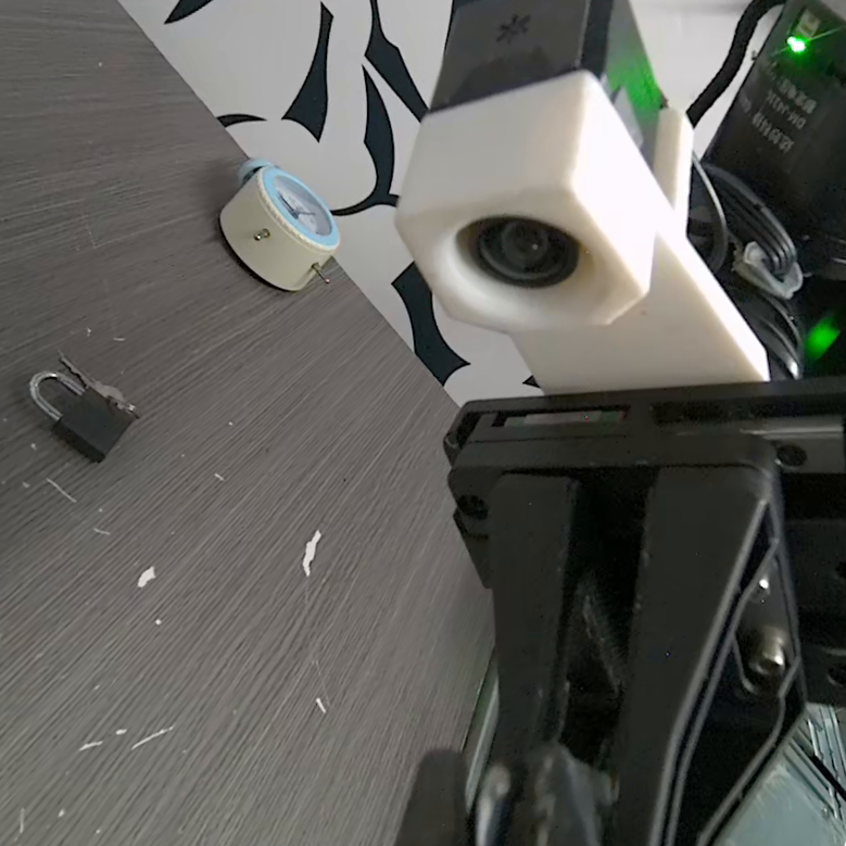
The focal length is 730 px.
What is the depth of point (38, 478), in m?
0.352
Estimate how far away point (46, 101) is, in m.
0.510
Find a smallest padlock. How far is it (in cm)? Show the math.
Pixel: (99, 413)
Edges: (38, 373), (119, 438)
Apparent size = sqrt((119 - 38)^2 + (438 - 373)^2) = 104 px
Actual size: about 5.4 cm
Depth = focal length * actual size / apparent size = 730 * 5.4 / 104 = 37.9 cm
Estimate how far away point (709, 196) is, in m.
0.195
